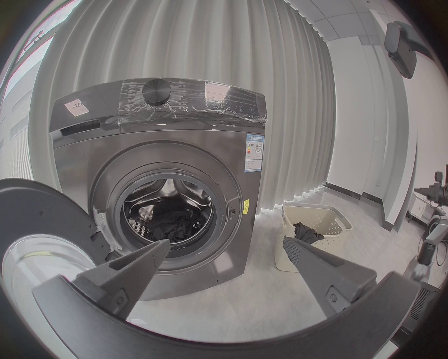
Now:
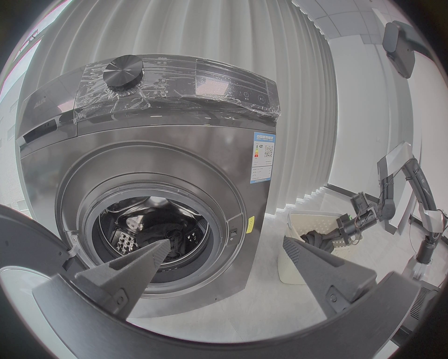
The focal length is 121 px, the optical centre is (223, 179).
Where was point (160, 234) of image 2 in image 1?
[170, 220]
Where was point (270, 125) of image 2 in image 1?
[260, 129]
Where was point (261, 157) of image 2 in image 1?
[252, 152]
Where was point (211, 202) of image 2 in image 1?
[215, 185]
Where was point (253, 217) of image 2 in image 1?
[247, 200]
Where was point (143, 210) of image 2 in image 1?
[155, 199]
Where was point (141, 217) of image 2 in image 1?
[152, 206]
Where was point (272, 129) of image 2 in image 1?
[261, 131]
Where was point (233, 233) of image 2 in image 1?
[232, 213]
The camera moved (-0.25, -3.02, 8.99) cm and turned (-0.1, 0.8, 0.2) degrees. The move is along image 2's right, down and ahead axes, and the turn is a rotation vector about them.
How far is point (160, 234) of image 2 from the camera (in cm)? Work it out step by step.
In image 1: (170, 220)
Lens distortion: too large to triangulate
Depth ≈ 43.1 cm
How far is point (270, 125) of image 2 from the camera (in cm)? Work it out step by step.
In image 1: (260, 129)
Lens distortion: too large to triangulate
Depth ≈ 23.8 cm
